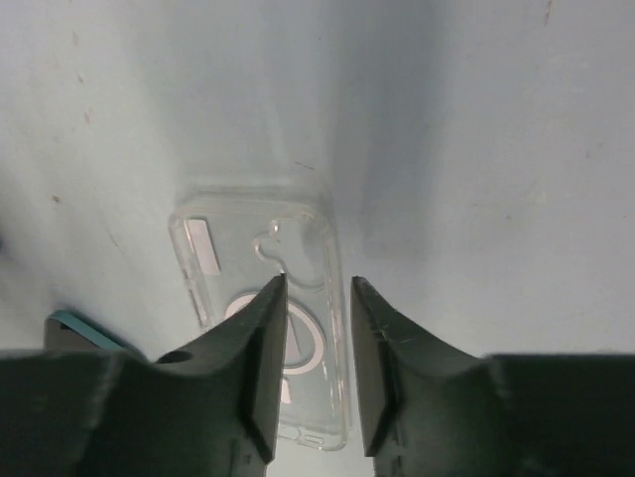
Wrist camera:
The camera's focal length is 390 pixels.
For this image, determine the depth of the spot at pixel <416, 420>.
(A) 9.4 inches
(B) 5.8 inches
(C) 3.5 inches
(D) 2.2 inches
(D)
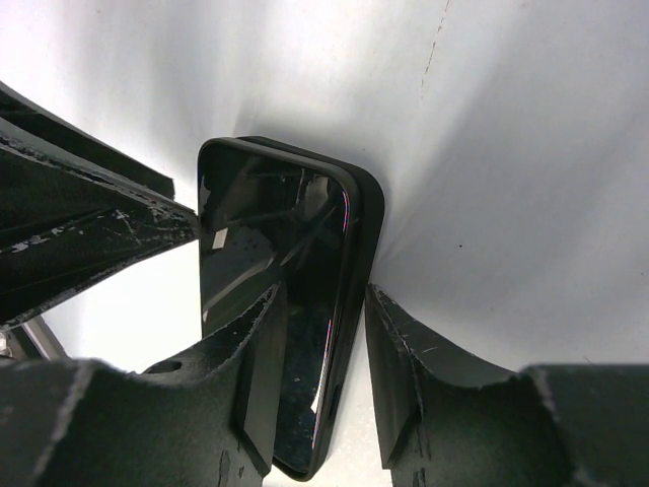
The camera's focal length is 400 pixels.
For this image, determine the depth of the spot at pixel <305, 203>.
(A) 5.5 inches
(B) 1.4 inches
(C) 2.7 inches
(A)
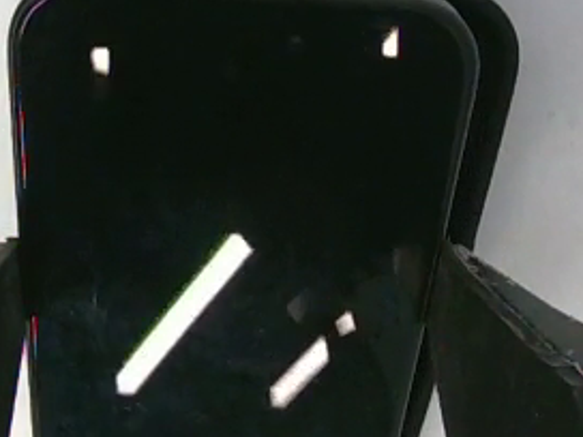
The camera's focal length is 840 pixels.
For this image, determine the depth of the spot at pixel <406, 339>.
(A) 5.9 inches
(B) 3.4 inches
(A)
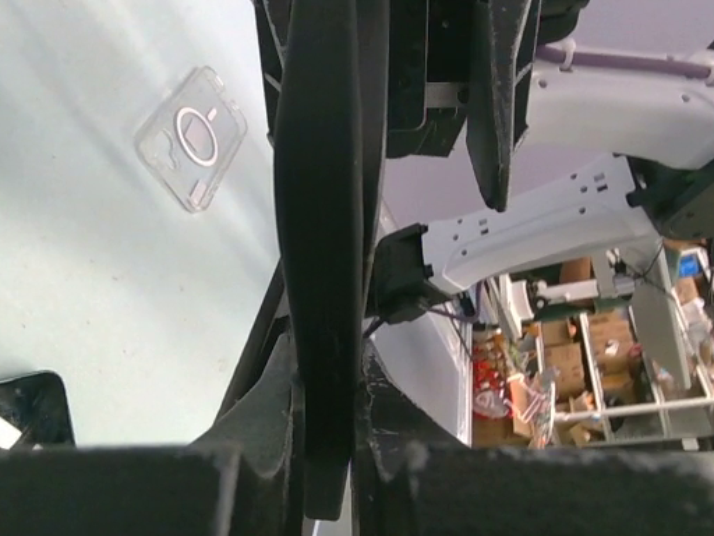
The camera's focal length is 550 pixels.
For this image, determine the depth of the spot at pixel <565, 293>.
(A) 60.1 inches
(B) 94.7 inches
(A)
